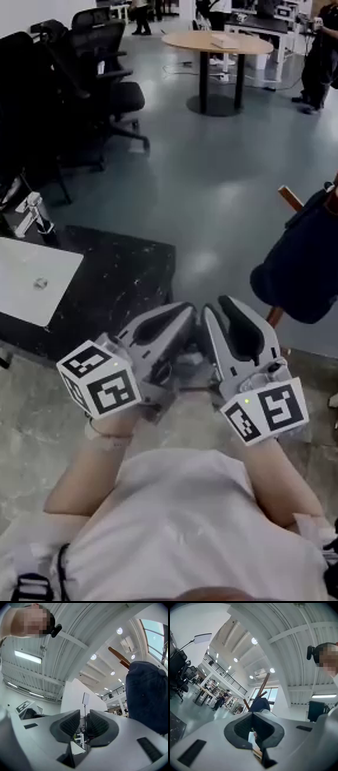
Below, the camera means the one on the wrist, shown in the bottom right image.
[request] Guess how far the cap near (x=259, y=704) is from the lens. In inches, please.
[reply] 11.3 in
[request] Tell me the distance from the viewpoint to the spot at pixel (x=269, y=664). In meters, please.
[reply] 4.773 m
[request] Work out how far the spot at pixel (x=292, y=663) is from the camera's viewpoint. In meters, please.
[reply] 1.332 m
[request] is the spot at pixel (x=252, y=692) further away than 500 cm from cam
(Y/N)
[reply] Y
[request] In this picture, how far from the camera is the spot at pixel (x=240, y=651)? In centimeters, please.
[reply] 508.5 cm
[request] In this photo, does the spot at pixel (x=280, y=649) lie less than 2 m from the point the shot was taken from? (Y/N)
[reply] Y
